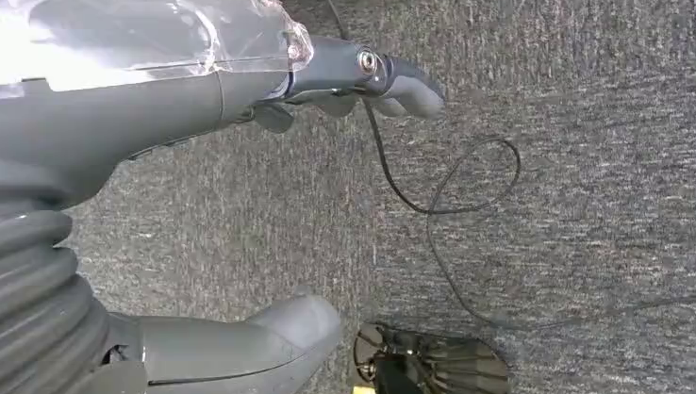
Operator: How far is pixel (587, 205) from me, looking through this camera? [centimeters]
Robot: roughly 40.9cm
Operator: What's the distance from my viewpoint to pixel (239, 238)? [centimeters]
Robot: roughly 58.7cm
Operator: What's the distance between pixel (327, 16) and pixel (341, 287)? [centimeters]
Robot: roughly 35.7cm
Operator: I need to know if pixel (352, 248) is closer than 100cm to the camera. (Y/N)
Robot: Y
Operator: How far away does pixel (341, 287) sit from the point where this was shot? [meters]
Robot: roughly 0.520m
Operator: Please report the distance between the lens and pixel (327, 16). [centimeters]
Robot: roughly 53.4cm
